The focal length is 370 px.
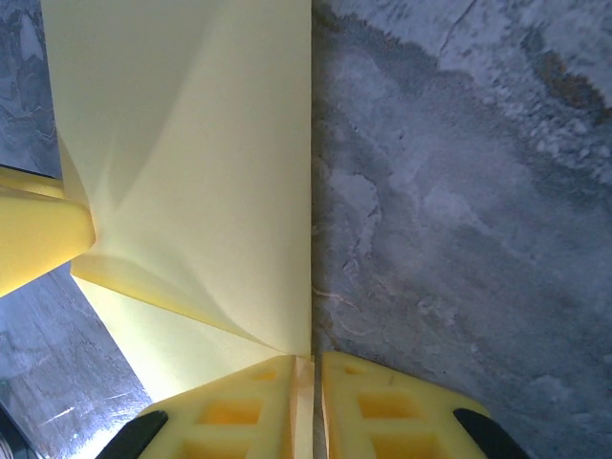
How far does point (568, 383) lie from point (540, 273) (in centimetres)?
2.0

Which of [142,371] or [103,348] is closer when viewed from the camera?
[142,371]

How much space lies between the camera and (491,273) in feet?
0.220

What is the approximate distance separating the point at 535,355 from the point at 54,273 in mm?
218

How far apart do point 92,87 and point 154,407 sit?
0.388 ft

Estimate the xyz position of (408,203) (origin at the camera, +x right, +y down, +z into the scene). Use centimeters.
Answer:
(2.0, -0.5, 7.3)

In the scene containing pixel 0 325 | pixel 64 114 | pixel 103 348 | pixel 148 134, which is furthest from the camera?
pixel 0 325

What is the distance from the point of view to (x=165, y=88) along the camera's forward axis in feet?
0.358

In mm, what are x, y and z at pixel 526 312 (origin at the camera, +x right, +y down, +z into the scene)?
(38, 14, 65)

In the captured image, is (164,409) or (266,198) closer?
(164,409)

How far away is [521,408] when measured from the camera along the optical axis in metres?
0.069

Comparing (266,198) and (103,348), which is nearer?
(266,198)

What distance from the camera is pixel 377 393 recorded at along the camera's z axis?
71 millimetres

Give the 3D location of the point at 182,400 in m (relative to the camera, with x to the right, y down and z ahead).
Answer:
(-0.023, 0.032, 0.069)

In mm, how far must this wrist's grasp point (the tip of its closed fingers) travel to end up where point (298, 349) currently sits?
7

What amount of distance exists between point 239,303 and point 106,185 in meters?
0.073

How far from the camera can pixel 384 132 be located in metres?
0.073

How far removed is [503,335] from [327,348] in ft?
0.137

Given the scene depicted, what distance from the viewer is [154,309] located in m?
0.138

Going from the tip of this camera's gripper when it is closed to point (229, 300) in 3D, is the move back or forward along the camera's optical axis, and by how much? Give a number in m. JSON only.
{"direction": "forward", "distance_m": 0.018}

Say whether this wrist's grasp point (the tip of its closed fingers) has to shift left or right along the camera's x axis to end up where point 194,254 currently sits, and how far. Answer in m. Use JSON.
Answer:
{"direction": "left", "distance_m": 0.036}

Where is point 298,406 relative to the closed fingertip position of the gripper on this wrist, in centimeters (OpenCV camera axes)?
(-0.3, 1.3, 0.9)

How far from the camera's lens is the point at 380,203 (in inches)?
3.04

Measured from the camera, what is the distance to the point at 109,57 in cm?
12.3

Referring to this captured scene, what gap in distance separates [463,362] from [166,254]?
96 mm

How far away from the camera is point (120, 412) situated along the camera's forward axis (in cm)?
18.3

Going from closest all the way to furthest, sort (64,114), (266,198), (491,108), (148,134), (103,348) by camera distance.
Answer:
(491,108) → (266,198) → (148,134) → (64,114) → (103,348)
